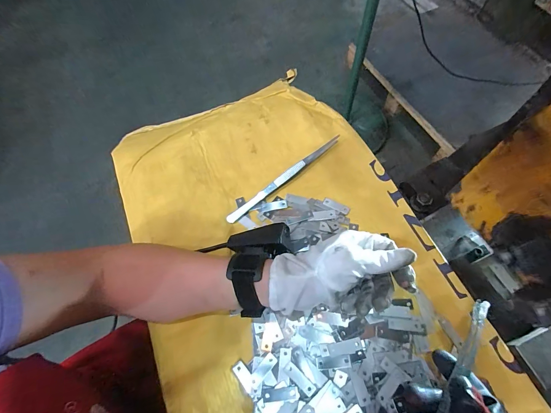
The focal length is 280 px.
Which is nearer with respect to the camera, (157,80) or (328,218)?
(328,218)

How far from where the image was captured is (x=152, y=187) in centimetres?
39.7

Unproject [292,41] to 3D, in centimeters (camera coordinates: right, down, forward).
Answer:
(9.1, -89.9, 154.6)

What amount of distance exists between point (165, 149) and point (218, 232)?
6.14 inches

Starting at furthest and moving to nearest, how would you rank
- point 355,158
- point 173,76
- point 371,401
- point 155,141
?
point 173,76 > point 155,141 > point 355,158 > point 371,401

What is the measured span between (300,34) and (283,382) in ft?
5.512

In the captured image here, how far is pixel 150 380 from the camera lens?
1.291ft

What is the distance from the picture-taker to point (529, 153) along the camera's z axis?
153mm

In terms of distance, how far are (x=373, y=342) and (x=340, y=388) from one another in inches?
2.25

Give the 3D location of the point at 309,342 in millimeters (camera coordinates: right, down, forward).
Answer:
(36, 146, 304)

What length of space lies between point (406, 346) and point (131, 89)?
6.593 ft

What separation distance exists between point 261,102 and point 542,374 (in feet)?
1.529

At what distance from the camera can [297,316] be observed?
1.041 ft

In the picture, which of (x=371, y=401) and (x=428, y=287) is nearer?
(x=371, y=401)

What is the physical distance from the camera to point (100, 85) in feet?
5.852

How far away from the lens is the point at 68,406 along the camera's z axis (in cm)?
22.5

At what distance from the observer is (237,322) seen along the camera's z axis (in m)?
0.316

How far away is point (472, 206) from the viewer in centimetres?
20.4

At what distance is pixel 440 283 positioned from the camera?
32.4 cm

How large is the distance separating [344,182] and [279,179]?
89 mm

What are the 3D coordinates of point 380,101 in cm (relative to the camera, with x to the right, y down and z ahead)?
(47.1, -47.5, 127.7)

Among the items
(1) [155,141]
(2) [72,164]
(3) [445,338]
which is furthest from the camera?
(2) [72,164]

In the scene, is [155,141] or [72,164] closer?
[155,141]
